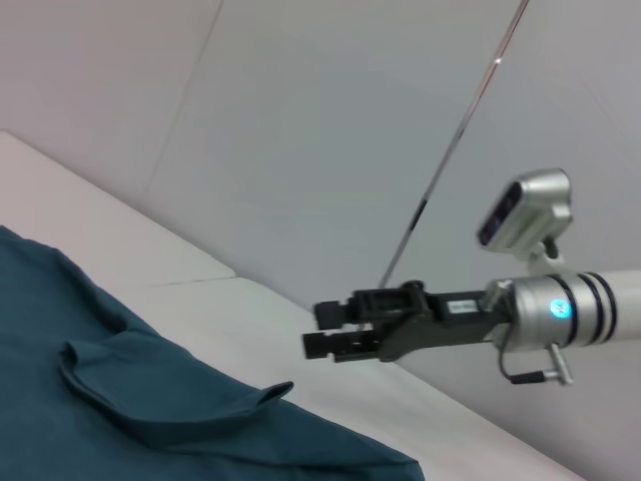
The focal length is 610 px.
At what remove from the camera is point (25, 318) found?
1.471 ft

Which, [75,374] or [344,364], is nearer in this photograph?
[75,374]

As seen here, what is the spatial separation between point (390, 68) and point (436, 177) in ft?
0.505

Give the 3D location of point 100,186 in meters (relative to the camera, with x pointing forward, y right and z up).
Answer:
(0.954, -0.331, 0.090)

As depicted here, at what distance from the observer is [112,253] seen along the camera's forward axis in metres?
0.693

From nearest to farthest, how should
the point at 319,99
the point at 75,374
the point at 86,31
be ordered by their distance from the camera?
the point at 75,374 < the point at 319,99 < the point at 86,31

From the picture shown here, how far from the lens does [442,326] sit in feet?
1.522

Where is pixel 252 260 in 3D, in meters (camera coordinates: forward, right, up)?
(0.862, -0.086, -0.021)

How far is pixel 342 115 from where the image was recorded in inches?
32.04

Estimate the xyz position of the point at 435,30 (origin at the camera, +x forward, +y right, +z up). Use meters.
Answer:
(0.767, 0.152, 0.268)

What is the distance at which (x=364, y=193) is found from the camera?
80.6 cm

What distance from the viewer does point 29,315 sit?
1.492 feet

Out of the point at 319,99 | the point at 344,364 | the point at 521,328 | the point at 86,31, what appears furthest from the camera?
the point at 86,31

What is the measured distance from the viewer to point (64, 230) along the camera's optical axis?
0.692 metres

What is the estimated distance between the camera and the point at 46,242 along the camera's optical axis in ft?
2.075

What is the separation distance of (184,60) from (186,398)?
61.9 centimetres

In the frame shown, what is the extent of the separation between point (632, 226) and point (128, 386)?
0.575 m

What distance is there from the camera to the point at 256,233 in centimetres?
86.1

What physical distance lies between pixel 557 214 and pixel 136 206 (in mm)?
650

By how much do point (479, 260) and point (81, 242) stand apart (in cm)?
46.7

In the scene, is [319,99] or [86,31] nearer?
[319,99]

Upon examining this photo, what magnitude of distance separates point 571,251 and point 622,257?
0.054 metres

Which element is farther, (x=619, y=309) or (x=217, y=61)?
(x=217, y=61)
